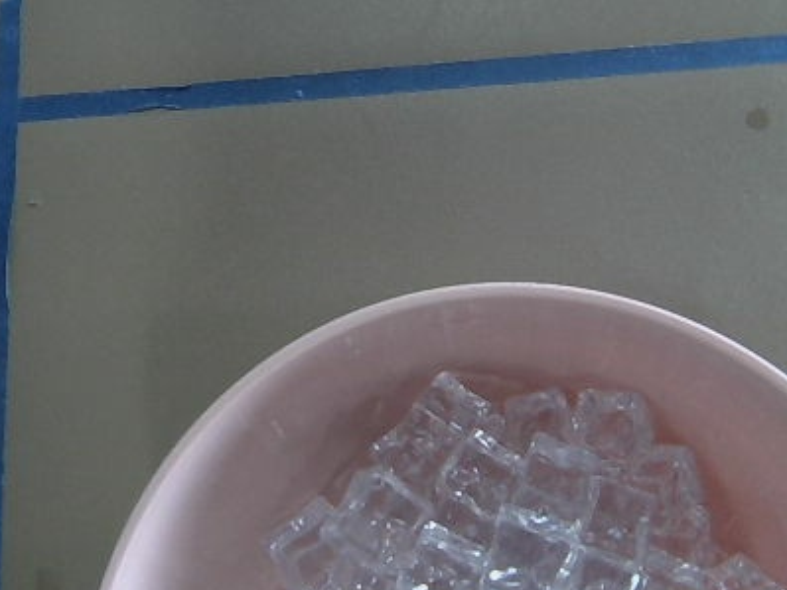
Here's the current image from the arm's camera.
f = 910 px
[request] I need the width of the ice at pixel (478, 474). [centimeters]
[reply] 2.0 centimeters
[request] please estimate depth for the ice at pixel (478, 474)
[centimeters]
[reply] 26.8 centimeters
